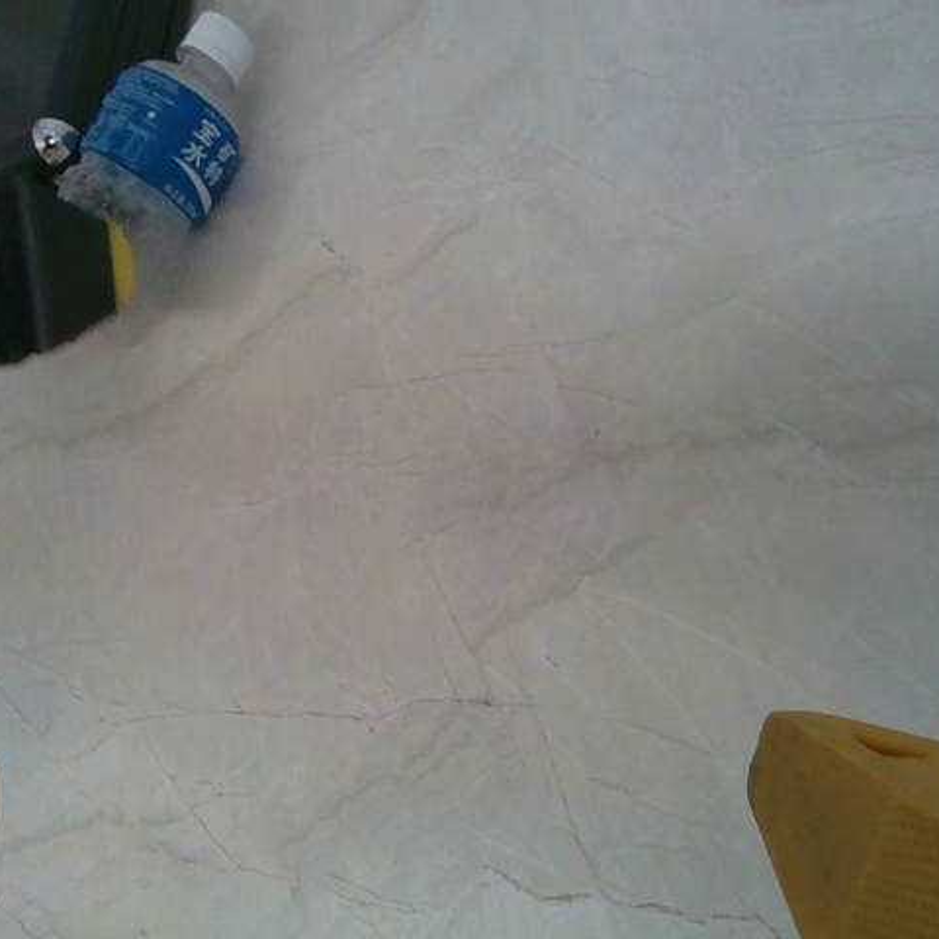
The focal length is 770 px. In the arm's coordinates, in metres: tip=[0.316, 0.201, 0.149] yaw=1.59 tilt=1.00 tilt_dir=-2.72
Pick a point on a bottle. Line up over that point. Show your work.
Bottle: at (159, 165)
Spot straight below the gripper: (643, 789)
Error right in the image ≈ -0.156 m
Error up in the image ≈ 0.259 m
Image right, in the arm's axes = (cos(yaw), sin(yaw)) = (cos(1.59), sin(1.59)) = (-0.019, 1.000)
Image up, in the arm's axes = (-sin(yaw), cos(yaw)) = (-1.000, -0.019)
Move = error right × image right + error up × image up = -0.156 × (-0.019, 1.000) + 0.259 × (-1.000, -0.019) = (-0.256, -0.161) m
New position = tip + move = (0.316, 0.201) + (-0.256, -0.161) = (0.060, 0.040) m
Length of the move = √((-0.256)² + (-0.161)²) = 0.302 m
Lined up before moving (within 0.02 m)? 0.302 ≥ 0.02, so no
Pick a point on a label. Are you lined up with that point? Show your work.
Label: at (155, 126)
Spot straight below the gripper: (643, 789)
Error right in the image ≈ -0.152 m
Error up in the image ≈ 0.272 m
Image right, in the arm's axes = (cos(yaw), sin(yaw)) = (cos(1.59), sin(1.59)) = (-0.019, 1.000)
Image up, in the arm's axes = (-sin(yaw), cos(yaw)) = (-1.000, -0.019)
Move = error right × image right + error up × image up = -0.152 × (-0.019, 1.000) + 0.272 × (-1.000, -0.019) = (-0.269, -0.157) m
New position = tip + move = (0.316, 0.201) + (-0.269, -0.157) = (0.047, 0.044) m
Length of the move = √((-0.269)² + (-0.157)²) = 0.311 m
Lined up (within 0.02 m)? 0.311 ≥ 0.02, so no
